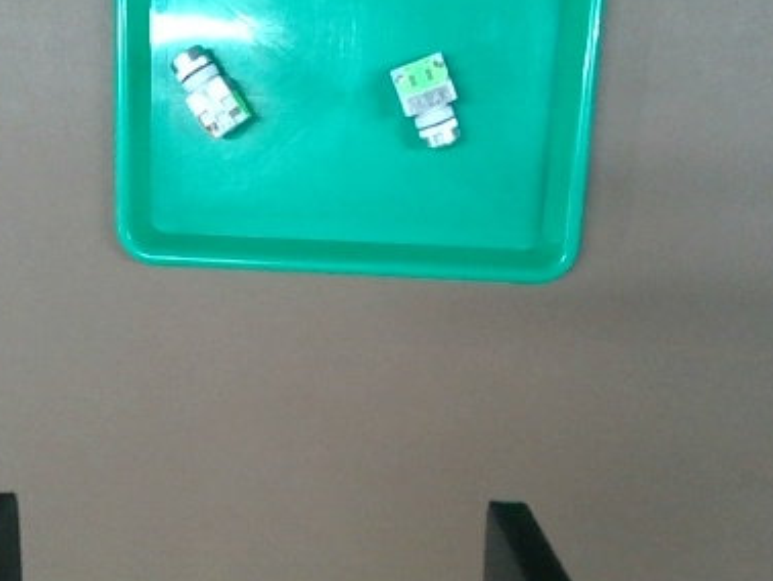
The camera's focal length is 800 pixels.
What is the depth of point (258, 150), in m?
0.595
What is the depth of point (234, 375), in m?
0.631
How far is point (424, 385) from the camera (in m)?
0.624
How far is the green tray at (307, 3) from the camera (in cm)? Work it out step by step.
Actual size ≈ 33.5 cm
Opposite edges: (118, 88), (592, 99)
Apparent size = √((592 - 118)² + (99 - 88)²) = 474 px
Distance from the camera = focal length · actual size / apparent size = 800 · 33.5 / 474 = 56.5 cm
